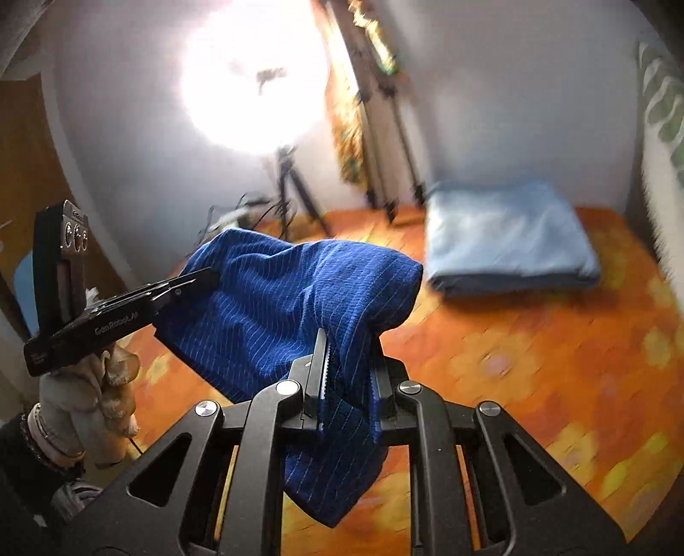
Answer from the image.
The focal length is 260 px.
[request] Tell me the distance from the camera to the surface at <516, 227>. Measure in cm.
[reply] 32.4
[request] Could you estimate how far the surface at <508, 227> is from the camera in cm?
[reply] 33.0
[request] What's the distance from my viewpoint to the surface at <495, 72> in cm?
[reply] 31.2
